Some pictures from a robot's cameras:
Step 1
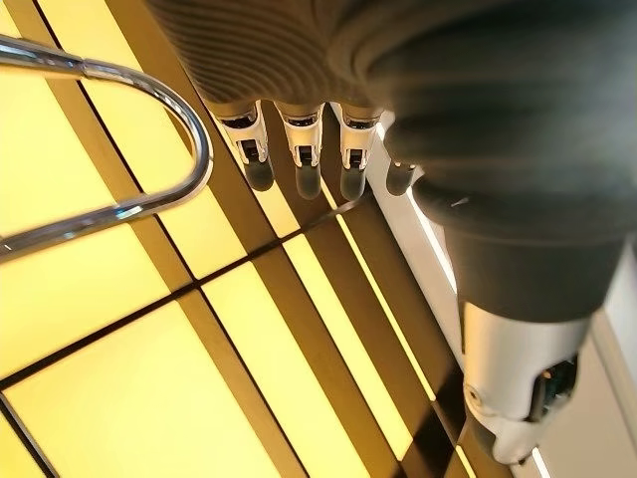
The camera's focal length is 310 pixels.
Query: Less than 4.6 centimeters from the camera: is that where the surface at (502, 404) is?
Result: nope
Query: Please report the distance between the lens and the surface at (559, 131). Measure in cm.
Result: about 4.6 centimeters
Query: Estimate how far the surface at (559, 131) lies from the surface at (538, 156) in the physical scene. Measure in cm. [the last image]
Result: about 0.4 centimeters
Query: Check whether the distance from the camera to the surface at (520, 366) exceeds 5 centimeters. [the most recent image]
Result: yep
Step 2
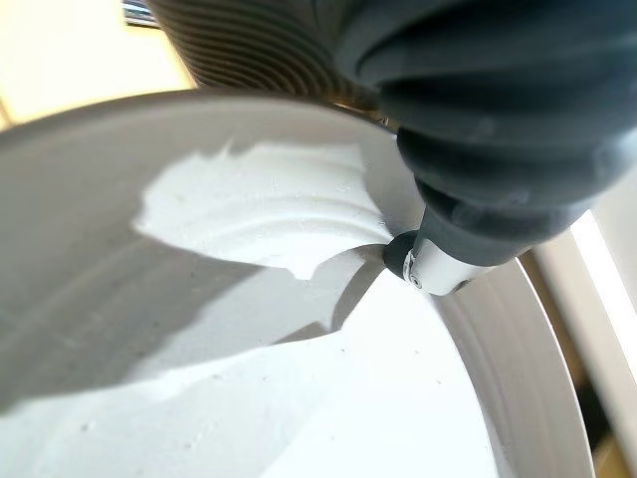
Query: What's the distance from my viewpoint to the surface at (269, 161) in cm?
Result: about 12.2 centimeters
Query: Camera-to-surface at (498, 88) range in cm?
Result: about 5.6 centimeters
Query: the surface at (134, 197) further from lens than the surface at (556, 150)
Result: yep
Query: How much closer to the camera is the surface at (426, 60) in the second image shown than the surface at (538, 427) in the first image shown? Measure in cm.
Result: 5.0 centimeters
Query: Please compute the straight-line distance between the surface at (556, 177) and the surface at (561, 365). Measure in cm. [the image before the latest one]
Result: about 6.2 centimeters
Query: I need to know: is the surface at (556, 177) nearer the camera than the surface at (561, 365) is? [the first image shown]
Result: yep
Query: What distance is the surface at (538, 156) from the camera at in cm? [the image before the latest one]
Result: about 4.8 centimeters
